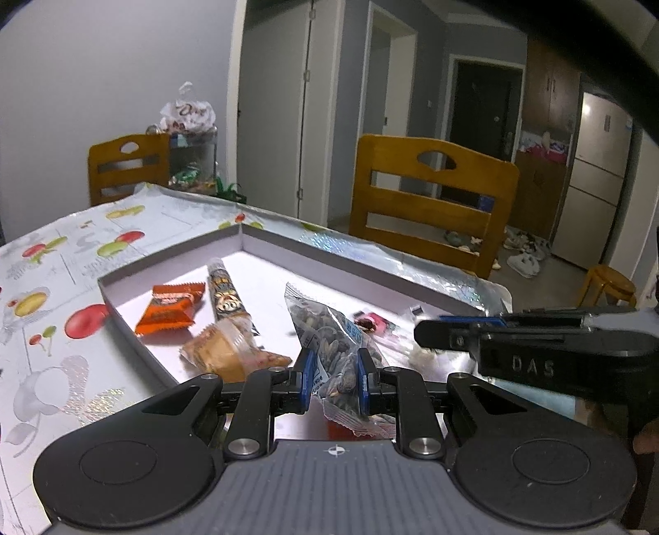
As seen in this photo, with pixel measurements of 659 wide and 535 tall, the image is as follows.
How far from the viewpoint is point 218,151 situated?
1546 mm

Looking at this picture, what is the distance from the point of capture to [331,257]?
30.6 cm

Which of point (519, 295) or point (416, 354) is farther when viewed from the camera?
point (519, 295)

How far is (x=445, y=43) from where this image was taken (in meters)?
2.891

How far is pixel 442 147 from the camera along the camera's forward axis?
2.295 ft

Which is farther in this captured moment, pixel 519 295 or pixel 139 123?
pixel 519 295

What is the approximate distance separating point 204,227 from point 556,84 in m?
3.713

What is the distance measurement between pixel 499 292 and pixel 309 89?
2.413m

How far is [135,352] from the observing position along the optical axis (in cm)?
21.0

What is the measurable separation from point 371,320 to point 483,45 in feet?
13.732

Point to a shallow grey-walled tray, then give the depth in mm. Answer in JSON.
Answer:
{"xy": [312, 252], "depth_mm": 316}

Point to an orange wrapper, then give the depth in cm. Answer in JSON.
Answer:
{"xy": [170, 307], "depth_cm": 22.8}

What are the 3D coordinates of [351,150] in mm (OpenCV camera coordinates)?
(111, -1124, 2485)

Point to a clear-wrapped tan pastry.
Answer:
[222,350]

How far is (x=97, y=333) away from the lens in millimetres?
219

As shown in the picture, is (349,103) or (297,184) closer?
(349,103)

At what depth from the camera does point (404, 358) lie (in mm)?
228

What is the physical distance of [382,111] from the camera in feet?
9.734

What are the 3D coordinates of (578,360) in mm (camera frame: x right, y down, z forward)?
(88, 29, 85)

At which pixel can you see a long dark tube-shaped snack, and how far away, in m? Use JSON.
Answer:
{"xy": [224, 292], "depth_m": 0.264}

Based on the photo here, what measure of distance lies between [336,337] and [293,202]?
262.3 cm
